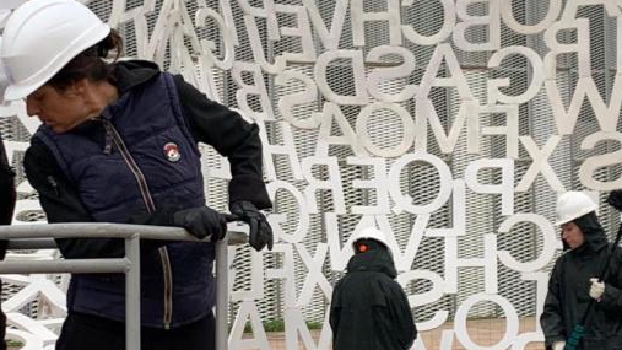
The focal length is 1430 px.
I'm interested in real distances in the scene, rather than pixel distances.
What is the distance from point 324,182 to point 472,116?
1.01 metres

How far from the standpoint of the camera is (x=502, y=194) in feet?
29.7

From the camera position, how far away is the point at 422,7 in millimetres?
21844

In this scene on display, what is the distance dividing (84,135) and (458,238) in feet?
17.7

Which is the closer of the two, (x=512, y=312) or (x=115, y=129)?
(x=115, y=129)

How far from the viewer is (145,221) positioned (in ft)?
12.6

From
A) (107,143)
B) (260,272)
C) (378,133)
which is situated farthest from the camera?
(378,133)

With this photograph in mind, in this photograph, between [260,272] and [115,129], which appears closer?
[115,129]

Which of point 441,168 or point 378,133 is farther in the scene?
point 378,133

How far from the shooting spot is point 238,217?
12.8ft

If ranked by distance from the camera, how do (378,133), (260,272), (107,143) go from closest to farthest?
1. (107,143)
2. (260,272)
3. (378,133)

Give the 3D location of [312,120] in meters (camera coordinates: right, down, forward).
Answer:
(0.01, -0.33, 8.92)

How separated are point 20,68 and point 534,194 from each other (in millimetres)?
17066

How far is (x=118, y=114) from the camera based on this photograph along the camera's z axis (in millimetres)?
3960

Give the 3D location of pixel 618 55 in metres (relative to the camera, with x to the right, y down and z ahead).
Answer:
(1.92, -0.74, 9.00)

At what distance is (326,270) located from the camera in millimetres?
19883

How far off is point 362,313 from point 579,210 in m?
1.40

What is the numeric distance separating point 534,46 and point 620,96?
39.6ft

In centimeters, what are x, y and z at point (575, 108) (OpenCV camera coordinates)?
(163, -41, 883)

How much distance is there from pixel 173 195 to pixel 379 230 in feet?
17.0

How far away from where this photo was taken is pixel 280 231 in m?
8.74

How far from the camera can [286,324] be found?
879cm

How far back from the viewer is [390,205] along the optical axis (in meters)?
9.26
